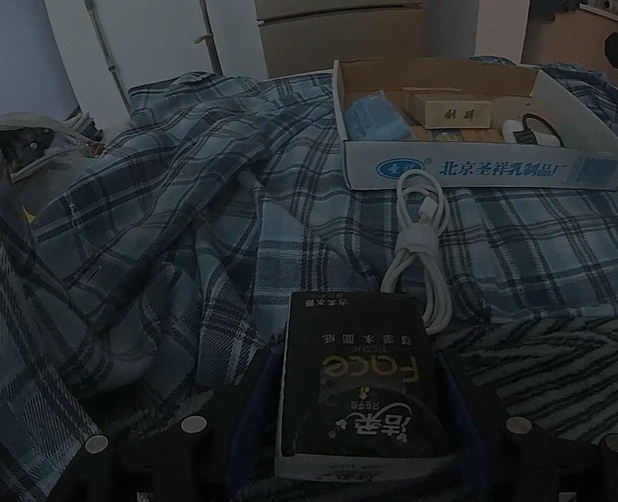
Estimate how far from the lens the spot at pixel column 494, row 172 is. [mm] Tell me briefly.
About 216 mm from the camera.
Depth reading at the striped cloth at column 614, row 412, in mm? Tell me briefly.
95 mm from the camera.
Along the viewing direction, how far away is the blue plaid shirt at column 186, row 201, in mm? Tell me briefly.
225 mm, roughly.
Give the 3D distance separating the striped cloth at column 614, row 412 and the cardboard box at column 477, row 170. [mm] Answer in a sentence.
They're about 176 mm apart.
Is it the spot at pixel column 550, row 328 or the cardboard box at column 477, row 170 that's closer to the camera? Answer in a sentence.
Pretty sure it's the spot at pixel column 550, row 328.
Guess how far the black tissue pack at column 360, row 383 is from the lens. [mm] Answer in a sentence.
I'd estimate 92 mm.
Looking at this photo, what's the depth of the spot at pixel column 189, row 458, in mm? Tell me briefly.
63 mm from the camera.
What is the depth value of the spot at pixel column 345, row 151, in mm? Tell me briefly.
Close to 214 mm.
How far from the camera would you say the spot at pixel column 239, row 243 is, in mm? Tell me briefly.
226 mm.
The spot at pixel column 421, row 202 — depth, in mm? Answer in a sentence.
The depth is 217 mm.
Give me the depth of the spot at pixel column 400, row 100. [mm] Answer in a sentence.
The depth is 331 mm.
